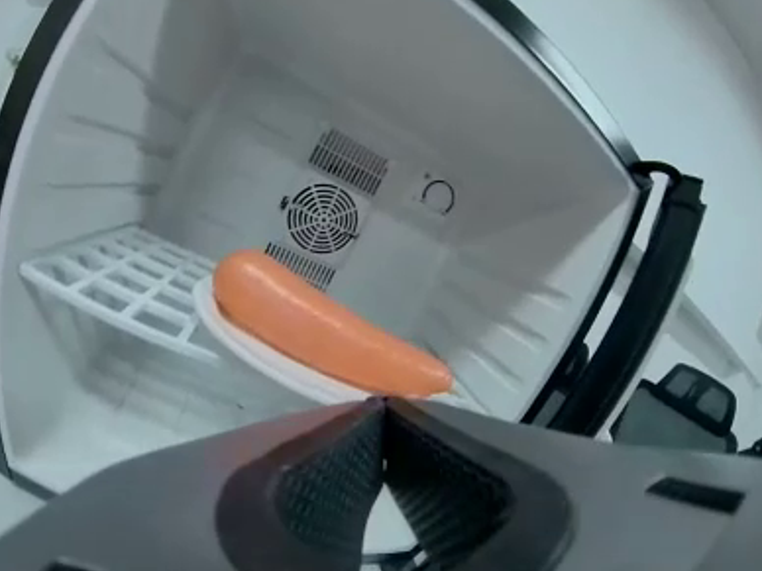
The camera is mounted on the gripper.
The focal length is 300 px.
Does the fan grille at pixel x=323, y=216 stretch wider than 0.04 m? yes
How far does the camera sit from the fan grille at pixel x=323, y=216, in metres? 0.335
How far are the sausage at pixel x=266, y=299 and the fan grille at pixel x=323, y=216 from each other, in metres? 0.179
